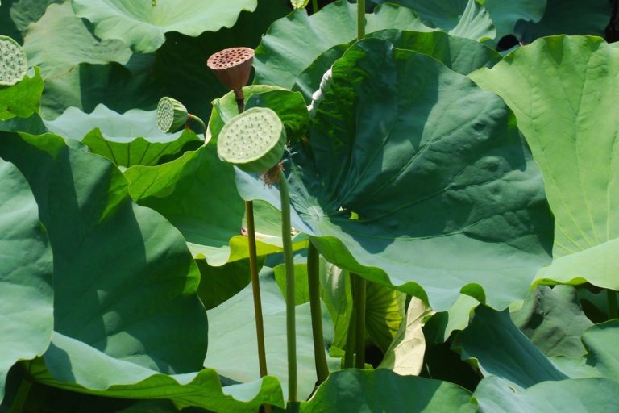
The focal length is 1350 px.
Input: Determine the physical width of the brown seed pod at x=232, y=66. Answer in m. Format: JSON
Output: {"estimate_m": 0.07}
Input: I'm curious how wide the green lotus leaf at x=420, y=180 is. Answer in m. Format: JSON
Output: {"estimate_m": 0.43}
Input: Before I pick it up, is the lotus seed pod at x=253, y=140 wider than 0.19m? Format: JSON
Output: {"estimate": false}
Input: To pick up the lotus flower stem at x=289, y=294, how wide is it across (m)? Format: JSON
Output: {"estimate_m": 0.01}
